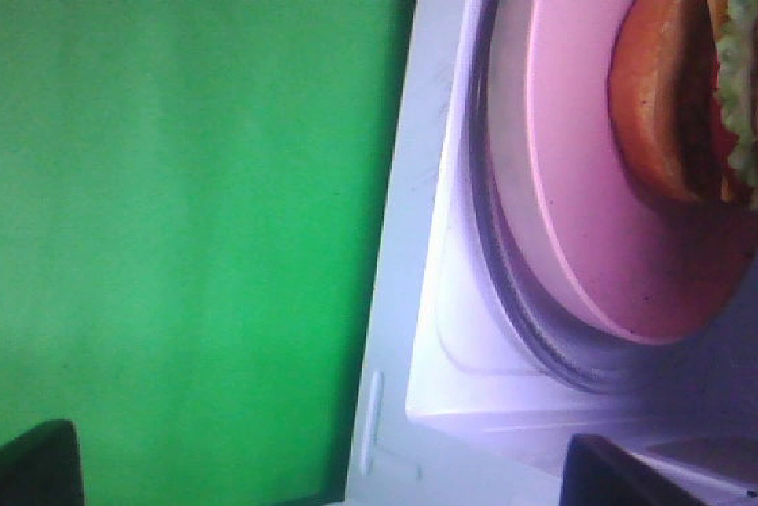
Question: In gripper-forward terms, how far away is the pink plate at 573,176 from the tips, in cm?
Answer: 18.5cm

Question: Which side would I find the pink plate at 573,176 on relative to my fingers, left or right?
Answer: Right

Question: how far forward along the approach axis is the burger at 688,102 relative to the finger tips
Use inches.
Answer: 7.9in

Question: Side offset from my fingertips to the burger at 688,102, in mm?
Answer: 158mm right

